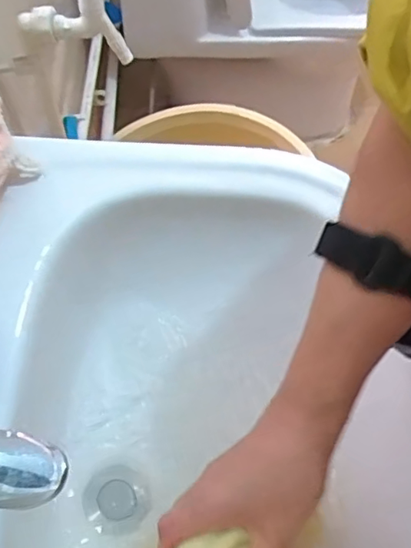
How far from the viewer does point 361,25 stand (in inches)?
49.94

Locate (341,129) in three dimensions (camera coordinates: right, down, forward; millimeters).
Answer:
(368, -389, 1577)

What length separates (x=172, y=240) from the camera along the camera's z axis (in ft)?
1.65

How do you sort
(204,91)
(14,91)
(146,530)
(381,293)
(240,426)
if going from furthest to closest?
(204,91)
(14,91)
(240,426)
(146,530)
(381,293)

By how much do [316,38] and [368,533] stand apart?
1.10m

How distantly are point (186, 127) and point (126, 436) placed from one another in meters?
0.49

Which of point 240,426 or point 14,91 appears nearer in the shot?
point 240,426

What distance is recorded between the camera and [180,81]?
131.3cm

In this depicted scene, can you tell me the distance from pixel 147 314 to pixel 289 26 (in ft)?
3.07

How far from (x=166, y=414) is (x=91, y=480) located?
0.09 meters

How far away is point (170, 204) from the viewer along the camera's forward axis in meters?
0.48

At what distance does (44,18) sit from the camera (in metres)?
0.64

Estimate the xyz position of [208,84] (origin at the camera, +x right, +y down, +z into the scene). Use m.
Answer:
(0.004, -0.438, 1.342)

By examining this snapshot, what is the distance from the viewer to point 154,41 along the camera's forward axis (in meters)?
1.23

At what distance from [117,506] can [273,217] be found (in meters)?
0.29

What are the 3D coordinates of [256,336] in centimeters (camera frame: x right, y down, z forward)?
(4.7, 5.9, 52.1)

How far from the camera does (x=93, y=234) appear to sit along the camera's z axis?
1.572 feet

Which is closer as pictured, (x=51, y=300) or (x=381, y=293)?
(x=381, y=293)

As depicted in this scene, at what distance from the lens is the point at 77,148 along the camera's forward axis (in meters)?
0.47

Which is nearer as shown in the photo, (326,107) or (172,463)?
(172,463)

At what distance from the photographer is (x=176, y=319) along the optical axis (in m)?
0.52

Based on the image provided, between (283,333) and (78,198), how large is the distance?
0.723 ft

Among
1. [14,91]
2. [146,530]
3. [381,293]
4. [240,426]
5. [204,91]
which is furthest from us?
[204,91]
